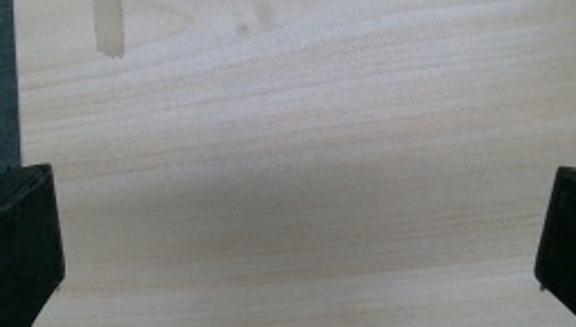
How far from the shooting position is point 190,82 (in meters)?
0.160

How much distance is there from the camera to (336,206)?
15.5cm

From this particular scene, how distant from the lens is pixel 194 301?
14.8 centimetres

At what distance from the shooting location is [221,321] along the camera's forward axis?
0.148 metres

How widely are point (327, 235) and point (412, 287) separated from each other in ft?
0.100

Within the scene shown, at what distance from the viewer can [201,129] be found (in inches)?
6.19

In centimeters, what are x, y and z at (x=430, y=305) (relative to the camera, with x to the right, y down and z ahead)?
(4.4, 4.4, 15.0)

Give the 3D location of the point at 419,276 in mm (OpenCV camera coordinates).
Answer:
(41, 35, 152)

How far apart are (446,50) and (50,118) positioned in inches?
5.18

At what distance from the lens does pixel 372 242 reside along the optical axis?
6.02 inches

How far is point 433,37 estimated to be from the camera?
0.165 meters

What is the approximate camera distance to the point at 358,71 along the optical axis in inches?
6.38

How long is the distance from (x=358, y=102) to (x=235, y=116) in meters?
0.040

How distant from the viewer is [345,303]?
15.0cm

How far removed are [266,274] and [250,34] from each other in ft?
0.255

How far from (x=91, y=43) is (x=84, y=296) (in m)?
0.082

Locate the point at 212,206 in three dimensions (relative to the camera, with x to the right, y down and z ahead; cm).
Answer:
(-2.4, 1.4, 15.3)
